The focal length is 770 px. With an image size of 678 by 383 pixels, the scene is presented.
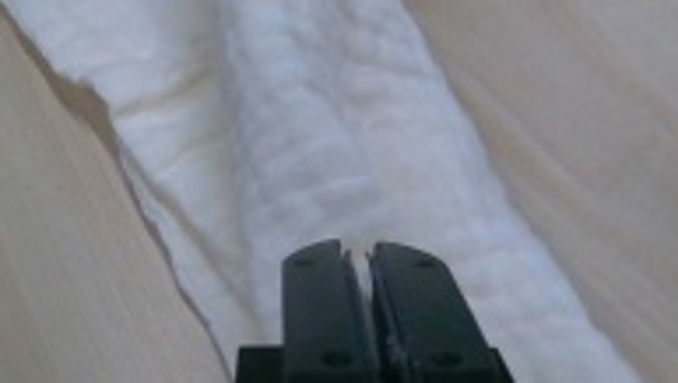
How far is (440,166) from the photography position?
166 millimetres

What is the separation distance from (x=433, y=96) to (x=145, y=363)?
0.295ft

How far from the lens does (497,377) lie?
0.074m

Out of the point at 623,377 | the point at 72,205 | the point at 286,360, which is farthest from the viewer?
the point at 72,205

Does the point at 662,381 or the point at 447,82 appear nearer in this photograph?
the point at 662,381

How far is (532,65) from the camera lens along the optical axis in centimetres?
20.5

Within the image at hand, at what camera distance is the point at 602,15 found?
215 millimetres

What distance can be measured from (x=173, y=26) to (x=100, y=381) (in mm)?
105

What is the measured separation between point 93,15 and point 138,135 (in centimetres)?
5.1

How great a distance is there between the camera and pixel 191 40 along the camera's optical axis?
0.212 m

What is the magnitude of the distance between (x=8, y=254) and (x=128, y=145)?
0.040 m

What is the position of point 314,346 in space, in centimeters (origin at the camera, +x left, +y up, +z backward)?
(0.3, -1.6, -7.9)

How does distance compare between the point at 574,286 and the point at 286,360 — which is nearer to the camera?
the point at 286,360

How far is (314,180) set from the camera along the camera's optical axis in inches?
5.38

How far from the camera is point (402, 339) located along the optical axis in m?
0.079

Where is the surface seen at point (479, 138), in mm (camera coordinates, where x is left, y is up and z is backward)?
(-33, 12, -188)

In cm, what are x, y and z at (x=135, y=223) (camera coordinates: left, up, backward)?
(4.9, -0.8, -18.1)

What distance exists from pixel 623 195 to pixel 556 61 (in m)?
0.044

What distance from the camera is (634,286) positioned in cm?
16.4

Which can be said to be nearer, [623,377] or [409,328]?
[409,328]

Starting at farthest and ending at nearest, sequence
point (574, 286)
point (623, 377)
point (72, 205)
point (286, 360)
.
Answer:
1. point (72, 205)
2. point (574, 286)
3. point (623, 377)
4. point (286, 360)

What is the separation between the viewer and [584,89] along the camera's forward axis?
0.199m
